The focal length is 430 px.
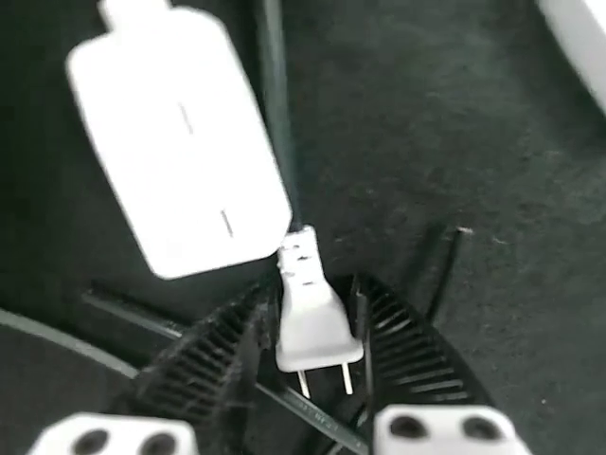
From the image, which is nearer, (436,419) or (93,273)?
(436,419)

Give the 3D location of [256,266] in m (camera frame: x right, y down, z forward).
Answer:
(-0.012, 0.013, 0.120)

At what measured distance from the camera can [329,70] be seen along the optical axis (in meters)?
0.10

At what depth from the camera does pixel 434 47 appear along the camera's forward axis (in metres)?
0.10

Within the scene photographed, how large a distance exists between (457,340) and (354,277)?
0.144 feet

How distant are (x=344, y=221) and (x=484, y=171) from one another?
0.04 m

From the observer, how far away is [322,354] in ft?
0.39

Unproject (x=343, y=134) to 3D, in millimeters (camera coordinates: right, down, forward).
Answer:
(11, -22, 106)

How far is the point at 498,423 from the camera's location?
74 millimetres

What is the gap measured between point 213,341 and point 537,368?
11.4 cm

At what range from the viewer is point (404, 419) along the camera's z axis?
0.257 ft

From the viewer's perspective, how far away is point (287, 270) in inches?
4.60

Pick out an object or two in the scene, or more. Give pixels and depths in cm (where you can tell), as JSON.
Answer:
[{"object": "white outlet block", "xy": [179, 143]}, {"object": "white two-prong plug", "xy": [312, 328], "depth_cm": 11.8}]

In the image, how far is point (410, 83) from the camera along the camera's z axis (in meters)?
0.10

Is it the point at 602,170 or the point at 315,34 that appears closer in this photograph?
the point at 315,34

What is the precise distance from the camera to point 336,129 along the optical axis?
0.346ft

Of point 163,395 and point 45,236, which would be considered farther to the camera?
point 45,236
